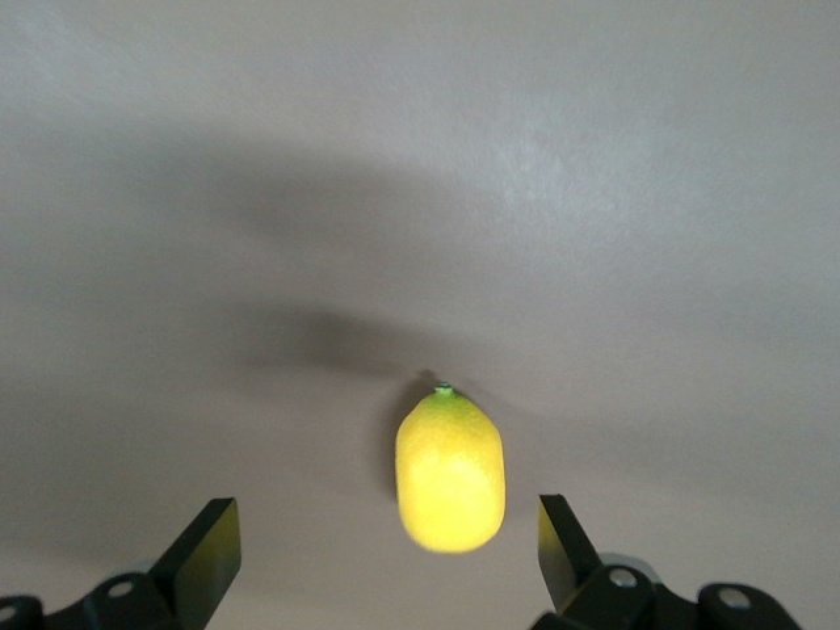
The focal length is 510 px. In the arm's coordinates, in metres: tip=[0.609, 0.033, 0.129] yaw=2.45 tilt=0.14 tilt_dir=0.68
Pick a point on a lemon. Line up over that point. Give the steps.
Lemon: at (450, 465)
Going straight down, the gripper lands at: (407, 368)
Error right in the picture ≈ 0.022 m
Error up in the picture ≈ -0.028 m
Picture right, in the arm's axes = (cos(yaw), sin(yaw)) = (cos(2.45), sin(2.45)) = (-0.770, 0.638)
Picture up, in the arm's axes = (-sin(yaw), cos(yaw)) = (-0.638, -0.770)
Move = error right × picture right + error up × picture up = 0.022 × (-0.770, 0.638) + (-0.028) × (-0.638, -0.770) = (0.001, 0.036) m
Goal = tip + move = (0.609, 0.033) + (0.001, 0.036) = (0.610, 0.069) m
Length of the move = √(0.001² + 0.036²) = 0.036 m
Lined up before the move (within 0.02 m)? 0.036 ≥ 0.02, so no
